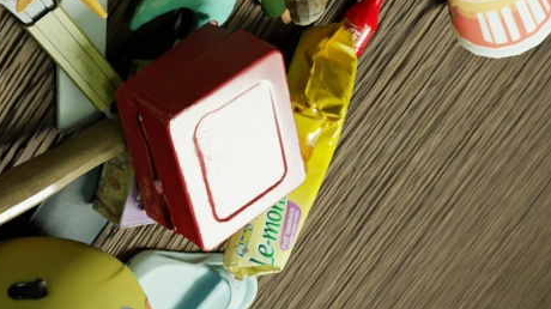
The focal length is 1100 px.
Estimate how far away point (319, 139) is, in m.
1.05
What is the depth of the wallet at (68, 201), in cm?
98.5
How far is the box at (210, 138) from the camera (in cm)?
92.4
